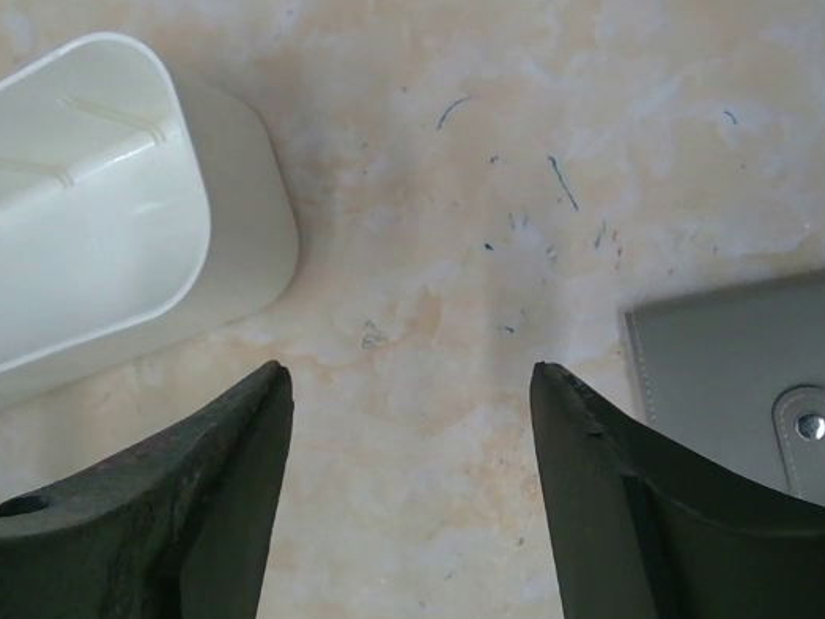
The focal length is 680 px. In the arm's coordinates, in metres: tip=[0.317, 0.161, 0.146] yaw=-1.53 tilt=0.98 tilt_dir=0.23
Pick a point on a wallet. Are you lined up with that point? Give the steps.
Wallet: at (808, 377)
Where the gripper would land if lowered vertically: (509, 358)
Gap right in the picture ≈ 0.105 m
Gap up in the picture ≈ -0.005 m
Picture right, in the arm's axes = (cos(yaw), sin(yaw)) = (cos(-1.53), sin(-1.53)) = (0.041, -0.999)
Picture up, in the arm's axes = (-sin(yaw), cos(yaw)) = (0.999, 0.041)
Move = gap right × picture right + gap up × picture up = 0.105 × (0.041, -0.999) + (-0.005) × (0.999, 0.041) = (-0.001, -0.105) m
New position = tip + move = (0.317, 0.161) + (-0.001, -0.105) = (0.316, 0.056) m
Distance to move = √((-0.001)² + (-0.105)²) = 0.105 m
Lined up (within 0.02 m)? 0.105 ≥ 0.02, so no
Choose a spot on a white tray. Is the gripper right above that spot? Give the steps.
White tray: at (57, 232)
Where the gripper would land if lowered vertically: (509, 358)
Gap right in the picture ≈ -0.222 m
Gap up in the picture ≈ 0.060 m
Picture right, in the arm's axes = (cos(yaw), sin(yaw)) = (cos(-1.53), sin(-1.53)) = (0.041, -0.999)
Picture up, in the arm's axes = (-sin(yaw), cos(yaw)) = (0.999, 0.041)
Move = gap right × picture right + gap up × picture up = -0.222 × (0.041, -0.999) + 0.060 × (0.999, 0.041) = (0.051, 0.224) m
New position = tip + move = (0.317, 0.161) + (0.051, 0.224) = (0.368, 0.385) m
Distance to move = √(0.051² + 0.224²) = 0.230 m
Lined up (within 0.02 m)? 0.230 ≥ 0.02, so no
